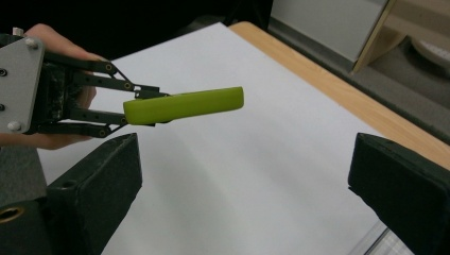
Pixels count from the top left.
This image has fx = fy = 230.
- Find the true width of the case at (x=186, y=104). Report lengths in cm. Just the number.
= 1.4
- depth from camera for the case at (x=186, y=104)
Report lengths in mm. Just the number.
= 134
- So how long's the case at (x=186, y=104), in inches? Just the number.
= 2.8
